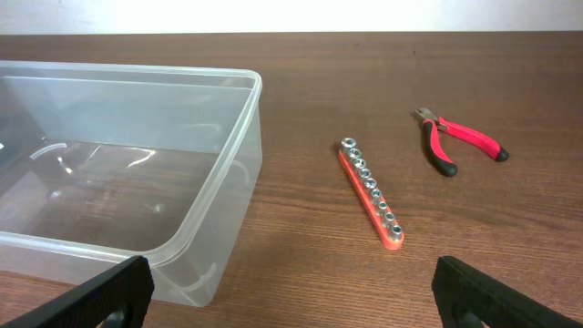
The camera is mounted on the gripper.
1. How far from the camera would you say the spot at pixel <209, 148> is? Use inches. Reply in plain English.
In camera coordinates, the spot at pixel <209, 148> has a depth of 13.4 inches.
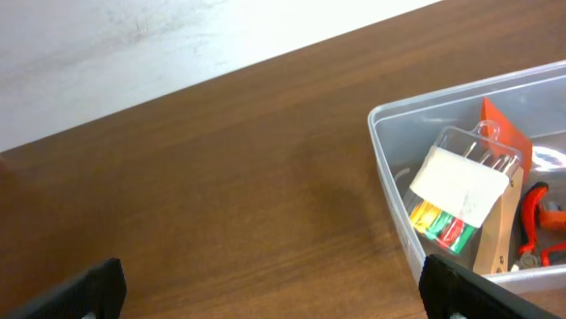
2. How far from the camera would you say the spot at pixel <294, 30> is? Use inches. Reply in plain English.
In camera coordinates, the spot at pixel <294, 30> has a depth of 22.6 inches.
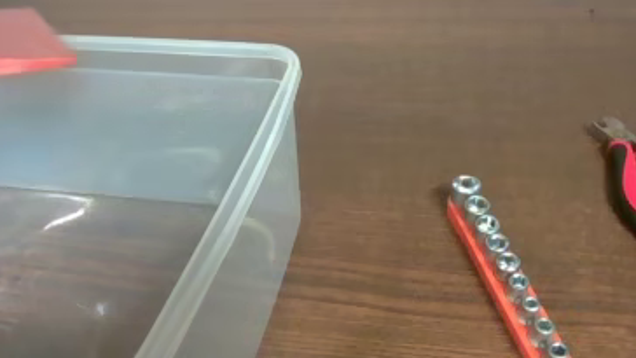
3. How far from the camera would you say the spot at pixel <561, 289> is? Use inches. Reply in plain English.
In camera coordinates, the spot at pixel <561, 289> has a depth of 10.7 inches.
